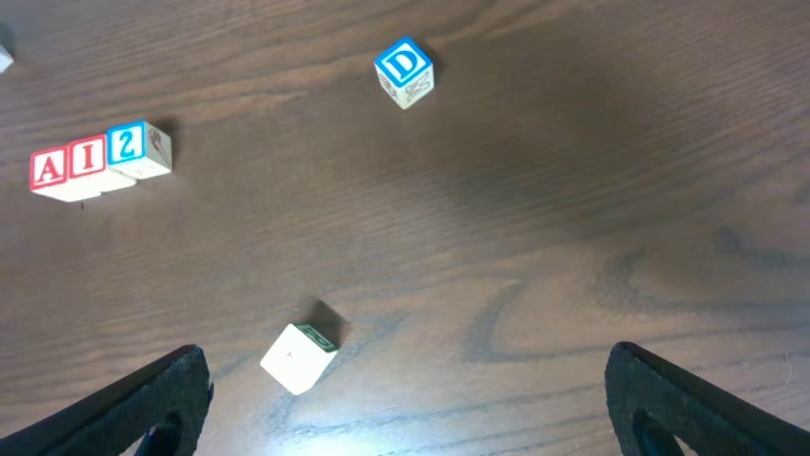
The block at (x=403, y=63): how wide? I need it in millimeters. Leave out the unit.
35

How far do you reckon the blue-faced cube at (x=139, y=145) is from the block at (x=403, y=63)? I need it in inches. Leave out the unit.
8

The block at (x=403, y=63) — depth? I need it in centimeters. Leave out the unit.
28

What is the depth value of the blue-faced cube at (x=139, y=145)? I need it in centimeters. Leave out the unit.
29

